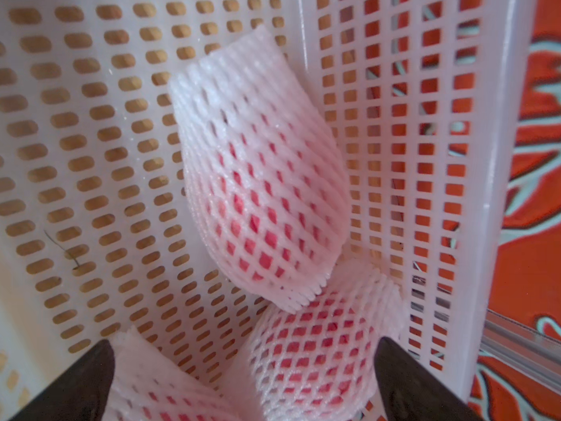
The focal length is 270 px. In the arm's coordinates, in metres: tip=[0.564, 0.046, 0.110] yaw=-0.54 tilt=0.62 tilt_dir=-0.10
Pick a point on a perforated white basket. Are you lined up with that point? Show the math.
Perforated white basket: at (497, 133)
Spot straight below the gripper: (173, 263)
Offset right in the image ≈ 0.125 m
Offset up in the image ≈ 0.071 m
Image right, in the arm's axes = (cos(yaw), sin(yaw)) = (cos(-0.54), sin(-0.54)) = (0.858, -0.514)
Image up, in the arm's axes = (-sin(yaw), cos(yaw)) = (0.514, 0.858)
Move = offset right × image right + offset up × image up = 0.125 × (0.858, -0.514) + 0.071 × (0.514, 0.858) = (0.144, -0.003) m
Target = tip + move = (0.564, 0.046) + (0.144, -0.003) = (0.708, 0.043) m
Distance to move = √(0.144² + (-0.003)²) = 0.144 m
Lined up (within 0.02 m)? 0.144 ≥ 0.02, so no
